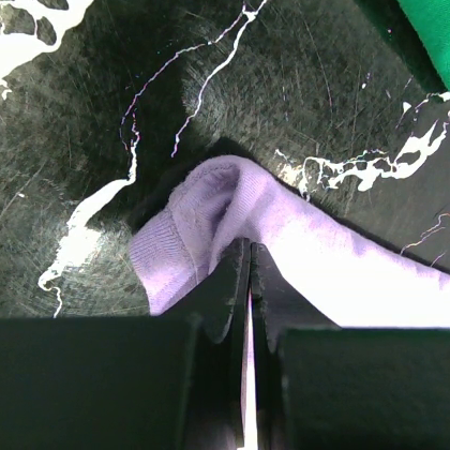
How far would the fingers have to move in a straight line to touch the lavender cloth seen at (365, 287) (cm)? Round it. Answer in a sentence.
The fingertips are 6 centimetres from the lavender cloth.

